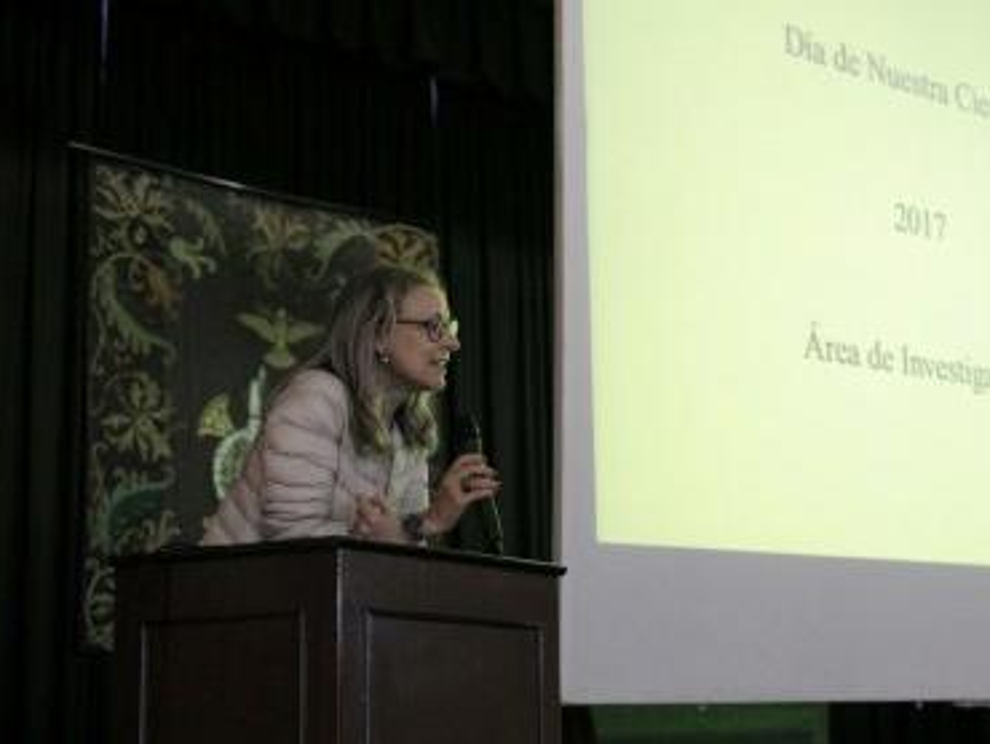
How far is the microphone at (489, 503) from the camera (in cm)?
235.9
